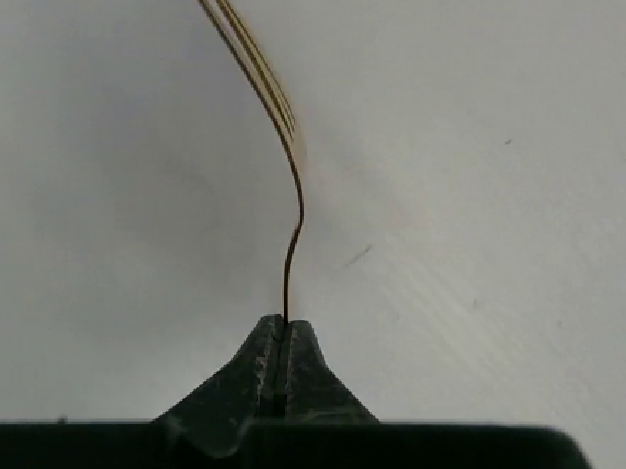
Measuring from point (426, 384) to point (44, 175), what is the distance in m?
0.143

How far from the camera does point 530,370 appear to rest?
0.197 m

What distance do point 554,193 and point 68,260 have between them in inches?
6.25

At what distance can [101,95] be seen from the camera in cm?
16.6

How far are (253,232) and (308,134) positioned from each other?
0.035 m

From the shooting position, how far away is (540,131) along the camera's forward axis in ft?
0.594

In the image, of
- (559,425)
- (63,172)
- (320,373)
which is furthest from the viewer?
(559,425)

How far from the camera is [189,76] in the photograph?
0.168m

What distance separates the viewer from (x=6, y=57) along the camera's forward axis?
162 mm

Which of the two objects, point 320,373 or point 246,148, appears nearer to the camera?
point 320,373

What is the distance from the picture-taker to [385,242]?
0.183m

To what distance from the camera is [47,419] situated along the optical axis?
18.4 cm

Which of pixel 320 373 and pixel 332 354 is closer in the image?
pixel 320 373

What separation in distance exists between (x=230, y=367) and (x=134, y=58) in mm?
105

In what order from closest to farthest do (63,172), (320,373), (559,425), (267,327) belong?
(320,373) → (267,327) → (63,172) → (559,425)

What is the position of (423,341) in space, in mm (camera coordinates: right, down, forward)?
(38, 37, 191)

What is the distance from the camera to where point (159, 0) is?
0.536ft

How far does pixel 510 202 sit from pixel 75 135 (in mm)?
138

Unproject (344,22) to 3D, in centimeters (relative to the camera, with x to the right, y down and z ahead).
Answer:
(0.9, -6.3, 16.9)

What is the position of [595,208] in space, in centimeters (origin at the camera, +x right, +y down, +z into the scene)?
(9.5, -0.9, 18.8)

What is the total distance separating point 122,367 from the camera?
0.182 metres

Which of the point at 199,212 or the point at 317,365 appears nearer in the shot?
the point at 317,365

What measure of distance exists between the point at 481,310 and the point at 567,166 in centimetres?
5.5
